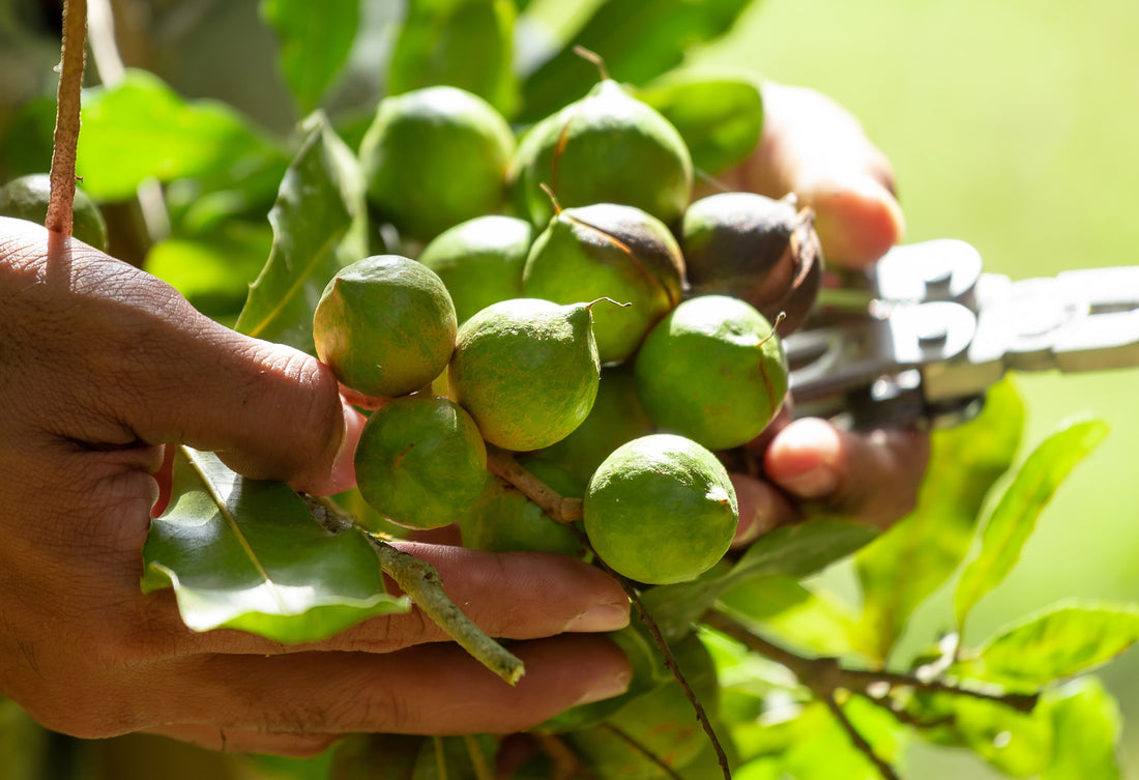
Straight-line distance, the branch near column 855, row 675 to the small green fruit near column 603, row 159?
A. 10.6 inches
B. 23.2 inches
C. 4.9 inches
D. 50.6 inches
C
